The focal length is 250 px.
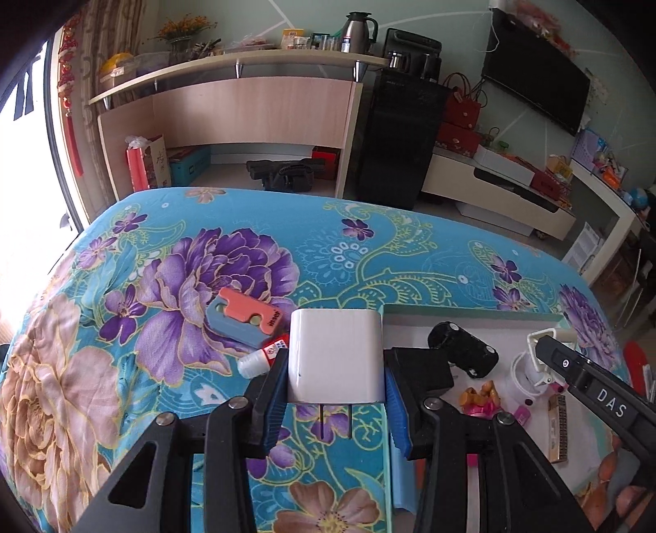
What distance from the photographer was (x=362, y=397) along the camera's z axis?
9.1 cm

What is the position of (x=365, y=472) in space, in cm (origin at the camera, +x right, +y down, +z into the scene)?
(2.4, 13.8, 15.2)

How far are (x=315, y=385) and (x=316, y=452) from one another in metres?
0.106

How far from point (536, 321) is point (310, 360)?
0.318 metres

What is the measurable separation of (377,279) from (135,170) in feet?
4.480

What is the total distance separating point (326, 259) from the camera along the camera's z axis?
0.965ft

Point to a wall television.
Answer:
[537, 82]

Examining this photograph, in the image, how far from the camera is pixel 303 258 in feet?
0.957

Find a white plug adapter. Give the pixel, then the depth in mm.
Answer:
(335,355), 100 mm

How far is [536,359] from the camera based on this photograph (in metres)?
0.147

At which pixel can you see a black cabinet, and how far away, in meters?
(393,140), 1.023 meters

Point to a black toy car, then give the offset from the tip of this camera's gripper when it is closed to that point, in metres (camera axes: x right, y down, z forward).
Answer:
[463, 349], offset (0.124, 0.022, 0.079)

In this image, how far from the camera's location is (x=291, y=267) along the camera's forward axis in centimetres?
28.2

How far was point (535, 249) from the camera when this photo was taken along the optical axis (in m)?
0.392

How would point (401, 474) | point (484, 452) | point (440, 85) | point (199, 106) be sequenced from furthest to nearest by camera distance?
point (199, 106), point (440, 85), point (401, 474), point (484, 452)

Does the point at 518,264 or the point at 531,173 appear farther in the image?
the point at 531,173

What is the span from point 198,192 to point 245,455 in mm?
435

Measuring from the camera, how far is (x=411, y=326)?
0.247m

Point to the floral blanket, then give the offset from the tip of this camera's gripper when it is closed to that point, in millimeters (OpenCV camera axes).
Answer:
[123, 368], offset (-196, 40, 36)

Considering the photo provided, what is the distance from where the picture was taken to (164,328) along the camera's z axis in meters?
0.206

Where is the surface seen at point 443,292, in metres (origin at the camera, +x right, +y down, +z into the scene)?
(0.134, 0.004, 0.286)

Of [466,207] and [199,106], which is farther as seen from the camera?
[466,207]

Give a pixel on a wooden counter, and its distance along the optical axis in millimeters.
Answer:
(246, 110), 1054 millimeters
